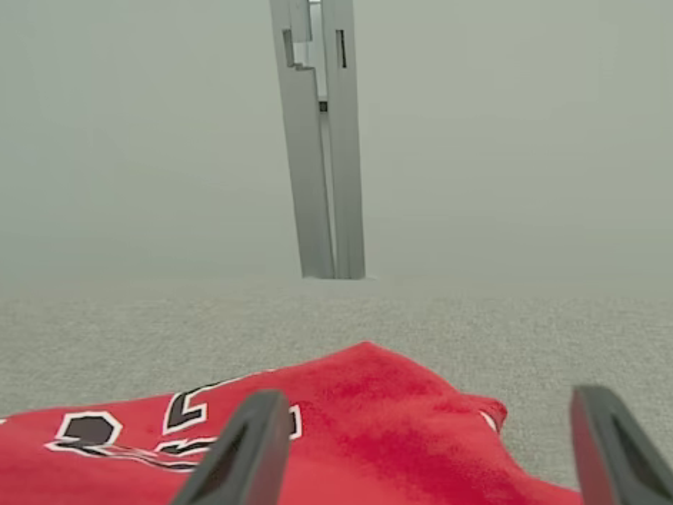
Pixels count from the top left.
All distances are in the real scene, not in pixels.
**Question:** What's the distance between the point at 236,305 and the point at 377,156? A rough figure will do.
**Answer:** Estimated: 36 cm.

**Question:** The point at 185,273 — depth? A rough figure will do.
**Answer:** Close to 86 cm.

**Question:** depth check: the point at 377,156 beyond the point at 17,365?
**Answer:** Yes.

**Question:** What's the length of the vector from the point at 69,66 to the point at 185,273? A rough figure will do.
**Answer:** Roughly 25 cm in a straight line.

